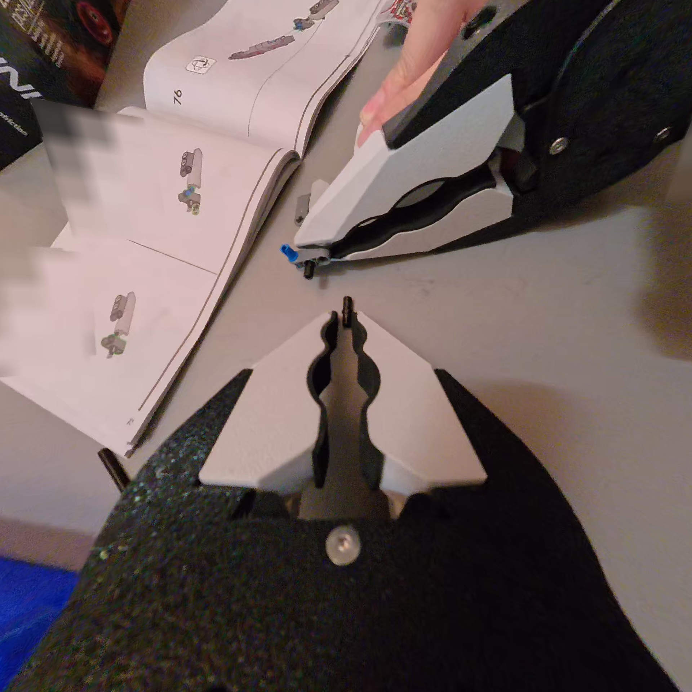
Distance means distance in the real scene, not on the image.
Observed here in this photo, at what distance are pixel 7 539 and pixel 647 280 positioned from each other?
340mm

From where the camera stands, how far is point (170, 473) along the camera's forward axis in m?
0.065

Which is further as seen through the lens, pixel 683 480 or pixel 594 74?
pixel 683 480

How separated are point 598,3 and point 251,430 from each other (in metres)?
0.145

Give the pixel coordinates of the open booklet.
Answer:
(168, 232)

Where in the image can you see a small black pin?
(346,310)

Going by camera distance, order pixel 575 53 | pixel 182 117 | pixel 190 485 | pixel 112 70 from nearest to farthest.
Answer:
pixel 190 485, pixel 575 53, pixel 182 117, pixel 112 70

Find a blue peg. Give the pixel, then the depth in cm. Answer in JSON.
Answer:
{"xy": [288, 251], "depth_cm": 14.4}

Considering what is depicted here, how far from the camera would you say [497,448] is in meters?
0.071

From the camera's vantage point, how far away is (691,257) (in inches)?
5.61

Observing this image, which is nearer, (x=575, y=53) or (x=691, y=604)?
(x=575, y=53)

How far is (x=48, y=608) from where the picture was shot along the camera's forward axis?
0.353ft

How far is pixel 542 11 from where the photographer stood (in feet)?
0.252

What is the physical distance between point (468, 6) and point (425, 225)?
0.229 ft

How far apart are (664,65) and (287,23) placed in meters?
0.245

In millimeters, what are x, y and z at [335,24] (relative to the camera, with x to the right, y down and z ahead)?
(-7, -234, 211)

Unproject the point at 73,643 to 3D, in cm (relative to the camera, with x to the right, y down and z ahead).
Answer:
(-3.9, 4.3, 4.2)

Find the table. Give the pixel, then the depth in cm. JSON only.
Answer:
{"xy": [524, 318], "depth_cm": 14.5}

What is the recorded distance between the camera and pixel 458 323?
0.484 ft

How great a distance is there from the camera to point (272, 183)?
168mm

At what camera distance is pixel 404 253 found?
0.160 metres
